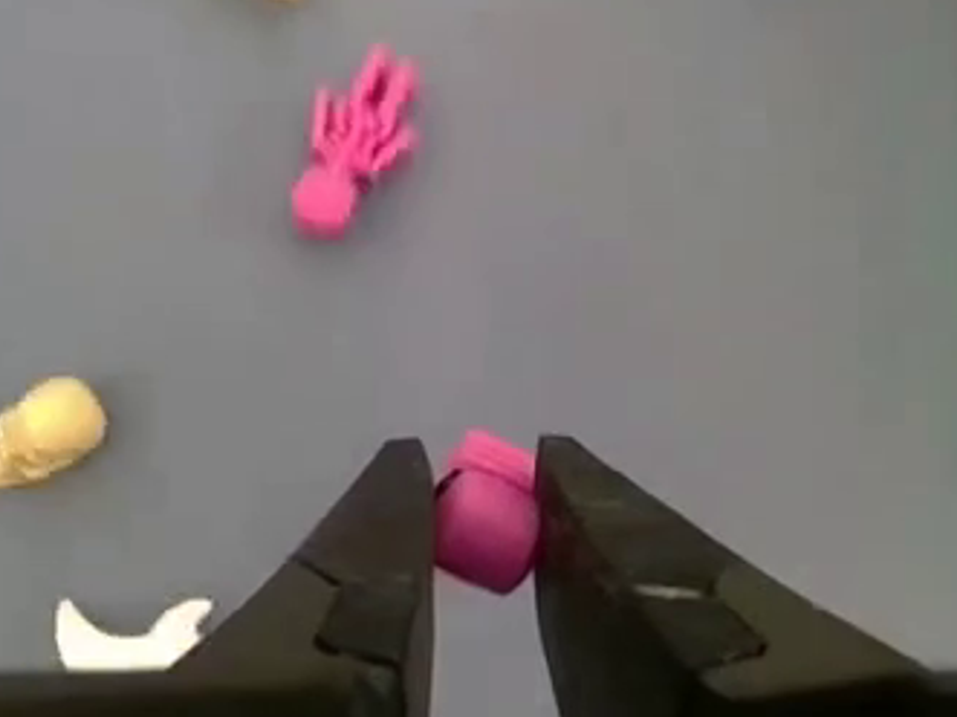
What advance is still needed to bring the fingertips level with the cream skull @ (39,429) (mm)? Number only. 47
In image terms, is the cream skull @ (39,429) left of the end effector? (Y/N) Y
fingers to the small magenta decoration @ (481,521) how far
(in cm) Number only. 1.5
